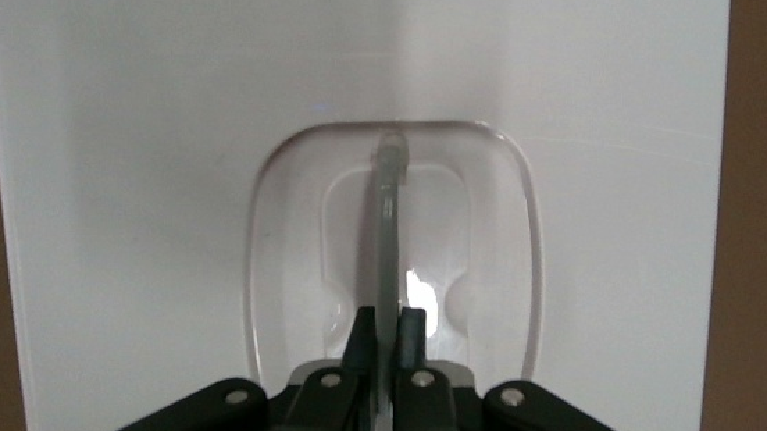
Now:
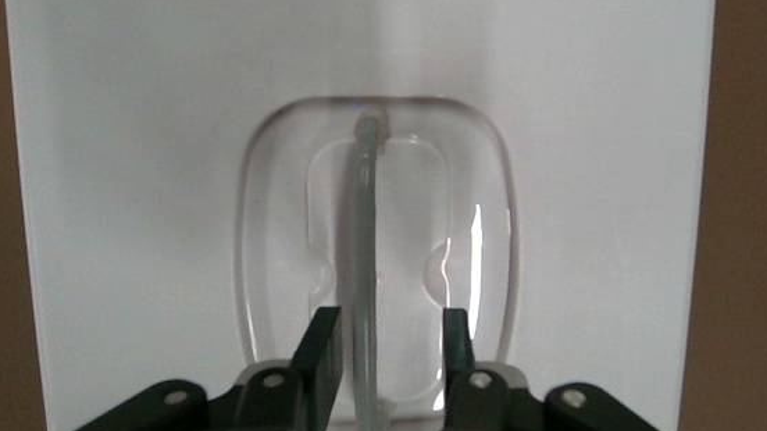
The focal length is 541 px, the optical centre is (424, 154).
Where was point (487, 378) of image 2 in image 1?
on the gripper
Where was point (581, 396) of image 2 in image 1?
on the gripper
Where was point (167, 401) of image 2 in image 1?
on the gripper
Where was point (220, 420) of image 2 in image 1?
on the gripper
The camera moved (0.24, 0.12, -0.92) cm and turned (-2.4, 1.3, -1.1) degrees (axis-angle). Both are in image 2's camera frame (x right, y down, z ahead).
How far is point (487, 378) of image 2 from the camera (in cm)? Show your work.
Match in image 1: it moves with the camera, so can't triangulate
Estimated depth ≈ 11.8 cm
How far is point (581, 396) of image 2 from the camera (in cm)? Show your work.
Match in image 1: it moves with the camera, so can't triangulate
Estimated depth ≈ 10.9 cm
